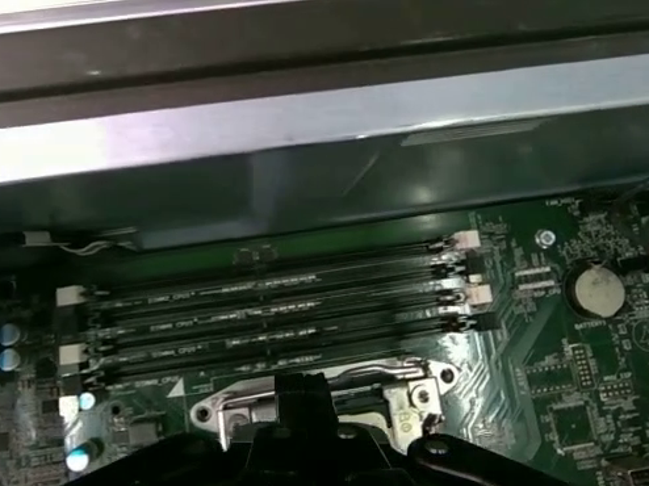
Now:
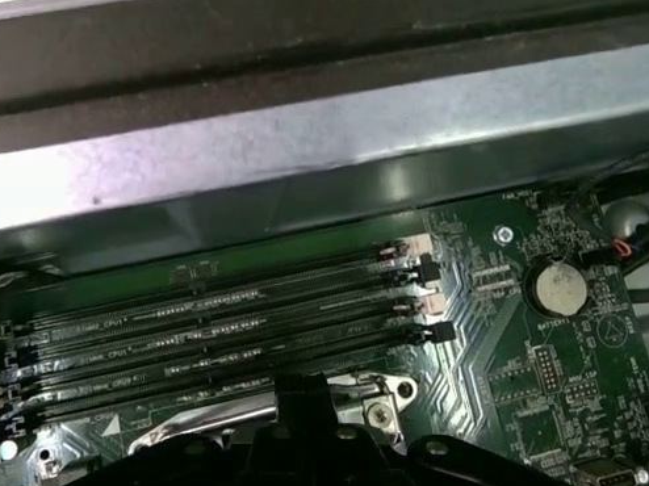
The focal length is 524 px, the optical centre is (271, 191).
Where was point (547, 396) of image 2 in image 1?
[582, 392]
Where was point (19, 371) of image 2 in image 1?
[98, 331]
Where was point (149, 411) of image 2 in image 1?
[210, 378]
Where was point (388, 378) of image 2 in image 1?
[431, 363]
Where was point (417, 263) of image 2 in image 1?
[463, 258]
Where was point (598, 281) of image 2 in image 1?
[635, 287]
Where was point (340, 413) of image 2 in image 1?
[387, 391]
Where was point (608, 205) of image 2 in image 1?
[648, 218]
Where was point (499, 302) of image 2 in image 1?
[539, 301]
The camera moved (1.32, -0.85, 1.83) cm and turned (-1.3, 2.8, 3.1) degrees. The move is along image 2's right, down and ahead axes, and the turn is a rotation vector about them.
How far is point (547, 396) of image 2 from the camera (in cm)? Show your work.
Same point in image 1: (582, 392)
Lens distortion: small
Without the rotation = (582, 392) rotated by (1.3, -2.8, -3.1) degrees = (556, 357)
Shift in y = 357 − 396 = -39 px
Pixels from centre = 357 − 191 = 166 px
Depth = (focal length × move down − pixels from centre × move ahead) ÷ shift = (524 × (-0.85) − 166 × 1.83) ÷ (-39) = (-445.4 − 303.78) ÷ (-39) = -749.18 ÷ (-39) = 19.2 cm
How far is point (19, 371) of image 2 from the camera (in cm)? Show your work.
Same point in image 1: (98, 331)
Lens distortion: small
Without the rotation = (98, 331) rotated by (1.3, -2.8, -3.1) degrees = (78, 331)
Shift in x = 78 − 19 = 59 px
Pixels from centre = 78 − 271 = -193 px
Depth = (focal length × move right − pixels from centre × move ahead) ÷ shift = (524 × 1.32 − (-193) × 1.83) ÷ 59 = (691.68 − (-353.19)) ÷ 59 = 1044.87 ÷ 59 = 17.7 cm
